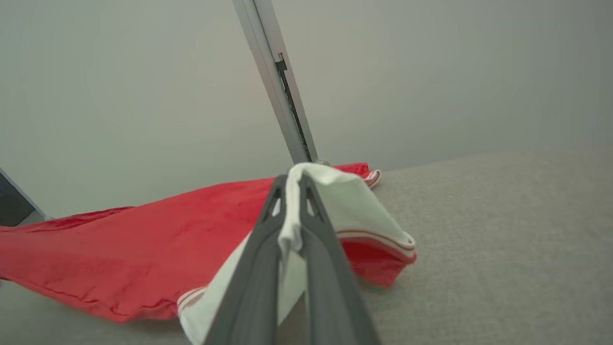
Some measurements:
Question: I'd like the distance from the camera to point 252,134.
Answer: 0.606 metres

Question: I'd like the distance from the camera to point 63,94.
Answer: 0.597 metres

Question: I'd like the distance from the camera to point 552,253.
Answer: 0.182 metres

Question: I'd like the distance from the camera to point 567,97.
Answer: 0.485 metres

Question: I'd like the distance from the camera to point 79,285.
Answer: 0.225 metres

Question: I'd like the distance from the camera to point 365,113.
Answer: 0.552 metres

